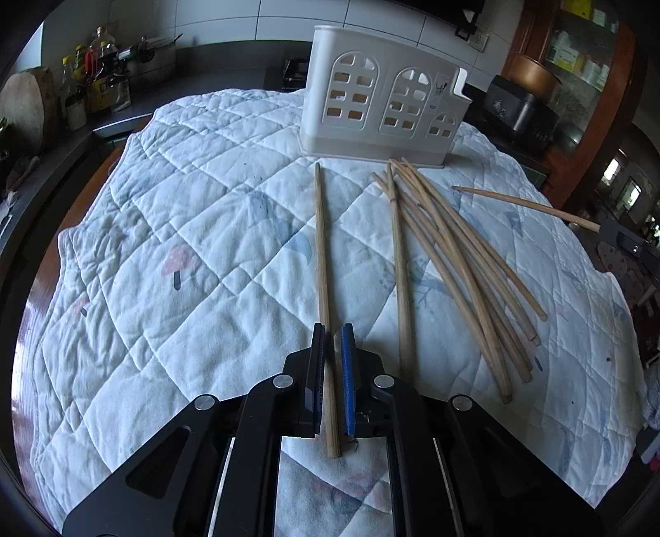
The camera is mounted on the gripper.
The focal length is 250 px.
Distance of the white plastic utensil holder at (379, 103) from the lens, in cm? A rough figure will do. 21
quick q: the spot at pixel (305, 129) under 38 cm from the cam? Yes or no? Yes
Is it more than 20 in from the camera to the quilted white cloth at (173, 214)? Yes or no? No
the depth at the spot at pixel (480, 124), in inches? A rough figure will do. 28
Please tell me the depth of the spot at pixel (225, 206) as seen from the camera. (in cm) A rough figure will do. 19
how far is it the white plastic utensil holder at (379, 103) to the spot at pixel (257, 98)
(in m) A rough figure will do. 0.28
